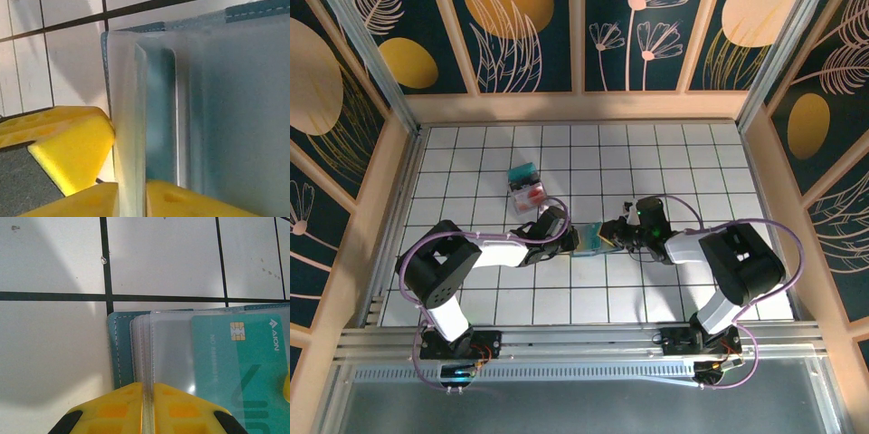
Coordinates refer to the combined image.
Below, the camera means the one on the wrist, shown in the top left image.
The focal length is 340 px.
Operator: What is the direct line distance between the surface at column 6, row 24 and the surface at column 82, row 175? In inches, please. No need to be exact. Tell me briefly.
Robot: roughly 10 inches
Operator: Depth reading at the surface at column 193, row 170? In inches, please. No need to be exact. Tell me briefly.
Robot: Maybe 5 inches.
Operator: distance from camera to the surface at column 6, row 24? In inches, please. No need to be exact. Answer in a sentence.
Robot: It's roughly 14 inches from the lens.
Operator: The surface at column 154, row 117 — depth? In inches, please. No need to be exact. Tell me briefly.
Robot: Estimated at 5 inches.
